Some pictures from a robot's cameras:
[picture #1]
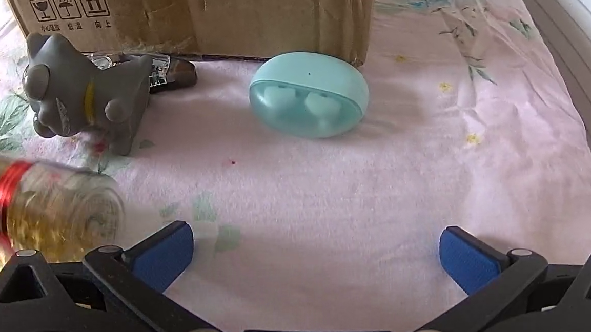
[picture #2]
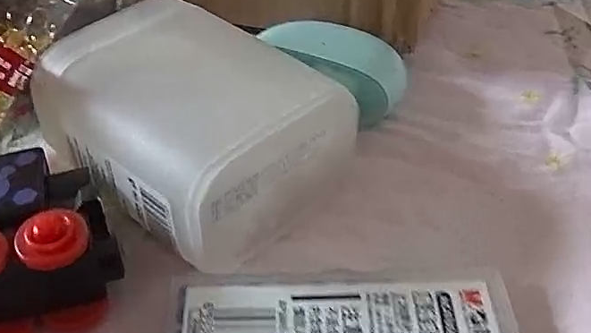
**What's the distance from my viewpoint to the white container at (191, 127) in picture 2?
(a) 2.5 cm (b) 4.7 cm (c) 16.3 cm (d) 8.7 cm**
c

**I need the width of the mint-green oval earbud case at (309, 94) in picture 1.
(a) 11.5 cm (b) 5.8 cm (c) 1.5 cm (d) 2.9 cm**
b

